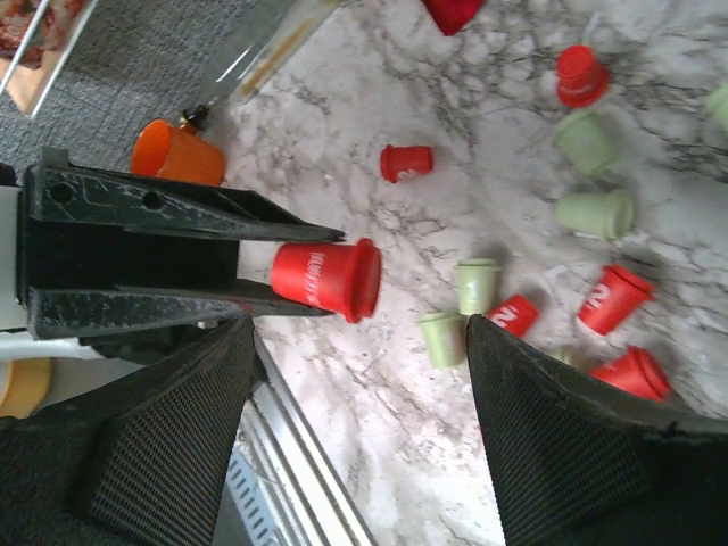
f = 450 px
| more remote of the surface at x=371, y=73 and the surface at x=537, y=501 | surface at x=371, y=73 |
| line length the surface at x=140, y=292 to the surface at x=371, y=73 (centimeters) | 38.1 |
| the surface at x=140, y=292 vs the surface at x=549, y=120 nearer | surface at x=140, y=292 |
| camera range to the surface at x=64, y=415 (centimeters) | 7.0 |
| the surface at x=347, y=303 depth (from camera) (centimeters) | 17.6 |
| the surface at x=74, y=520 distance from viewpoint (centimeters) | 6.2 |
